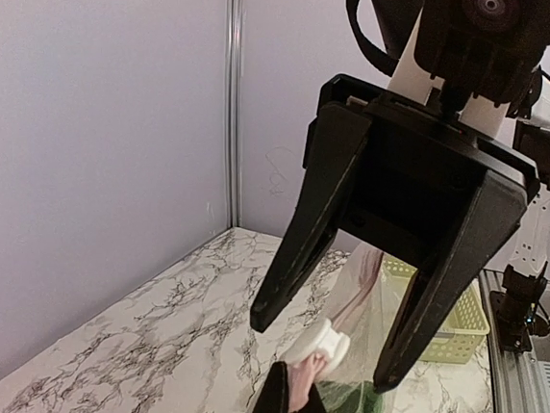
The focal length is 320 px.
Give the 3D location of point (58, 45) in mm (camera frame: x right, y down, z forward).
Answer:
(-365, -266, 414)

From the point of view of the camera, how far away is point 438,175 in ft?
0.359

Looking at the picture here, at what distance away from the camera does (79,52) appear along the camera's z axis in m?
0.456

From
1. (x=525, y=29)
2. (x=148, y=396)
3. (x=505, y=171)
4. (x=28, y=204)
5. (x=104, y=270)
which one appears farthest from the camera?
(x=104, y=270)

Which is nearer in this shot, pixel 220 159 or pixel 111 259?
pixel 111 259

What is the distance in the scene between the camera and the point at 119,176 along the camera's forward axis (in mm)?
598

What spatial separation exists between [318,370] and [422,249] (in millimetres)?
81

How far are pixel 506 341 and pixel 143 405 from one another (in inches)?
24.37

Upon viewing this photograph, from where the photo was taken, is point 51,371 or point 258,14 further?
point 258,14

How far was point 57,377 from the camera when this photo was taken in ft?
1.280

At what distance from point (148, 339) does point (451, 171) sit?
0.550 meters

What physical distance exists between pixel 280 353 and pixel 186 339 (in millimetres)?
165

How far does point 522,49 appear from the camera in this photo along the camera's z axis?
6.2 cm

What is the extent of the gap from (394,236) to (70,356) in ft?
1.834

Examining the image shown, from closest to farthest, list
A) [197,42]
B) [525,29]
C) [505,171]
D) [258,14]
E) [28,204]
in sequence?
1. [525,29]
2. [505,171]
3. [28,204]
4. [197,42]
5. [258,14]

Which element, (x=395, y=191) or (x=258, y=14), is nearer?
(x=395, y=191)

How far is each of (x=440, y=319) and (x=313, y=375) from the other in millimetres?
39

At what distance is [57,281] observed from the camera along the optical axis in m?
0.487

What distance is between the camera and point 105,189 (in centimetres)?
57.2

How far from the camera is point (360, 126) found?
108 mm

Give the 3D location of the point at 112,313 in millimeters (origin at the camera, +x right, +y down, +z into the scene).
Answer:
(-323, 210, 564)

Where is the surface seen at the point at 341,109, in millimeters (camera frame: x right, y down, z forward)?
(24, -35, 112)

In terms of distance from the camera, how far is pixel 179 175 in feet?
2.503
